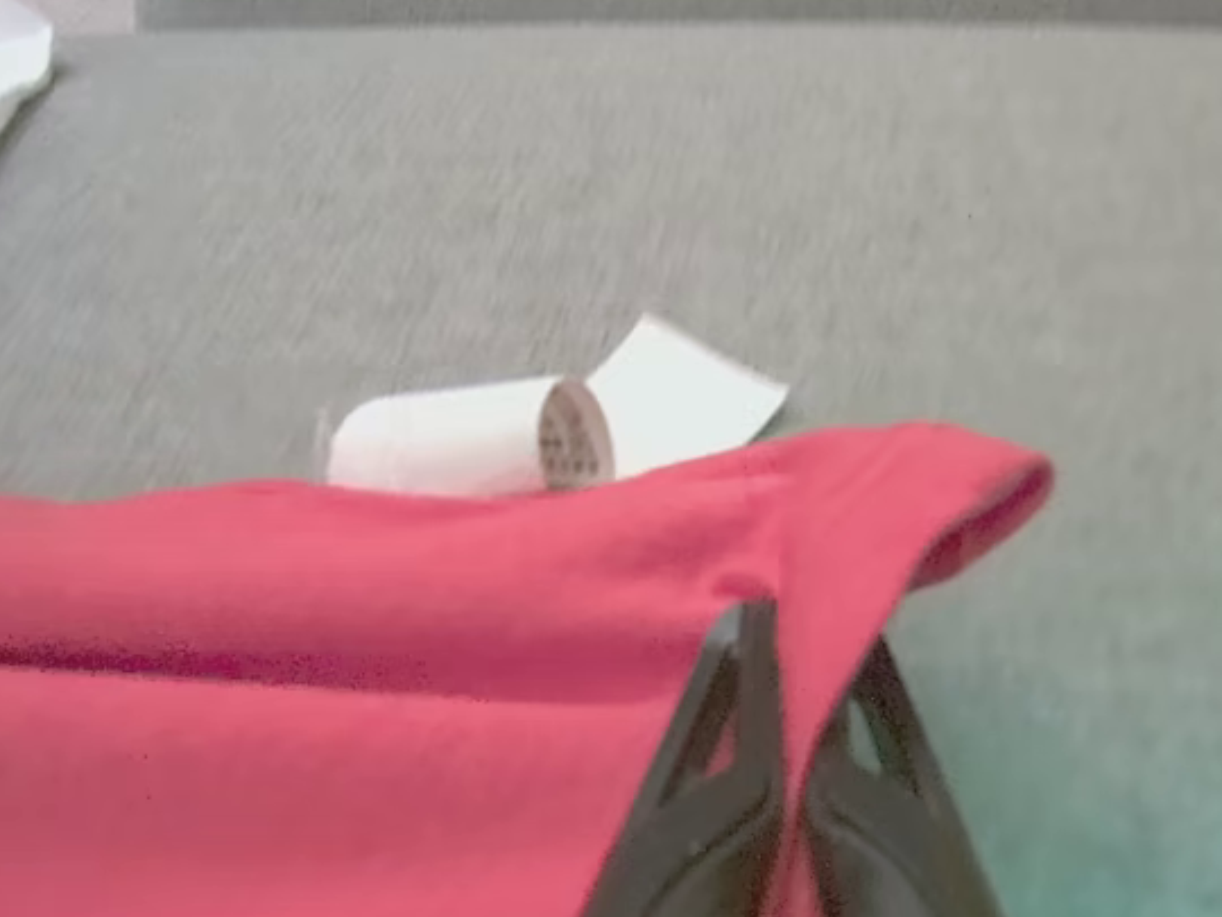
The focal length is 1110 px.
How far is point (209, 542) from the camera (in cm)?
11.6
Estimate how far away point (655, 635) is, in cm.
10.9
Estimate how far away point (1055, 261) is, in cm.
17.2
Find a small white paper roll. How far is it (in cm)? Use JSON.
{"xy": [512, 435], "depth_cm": 11.8}
